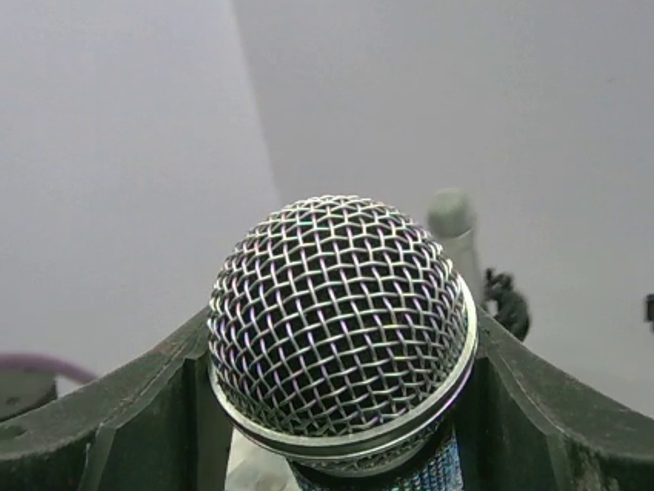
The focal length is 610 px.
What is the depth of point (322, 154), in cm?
96.4
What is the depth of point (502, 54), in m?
0.713
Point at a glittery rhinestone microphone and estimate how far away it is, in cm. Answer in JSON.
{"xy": [343, 314], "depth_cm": 10.0}
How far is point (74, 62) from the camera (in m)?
0.756
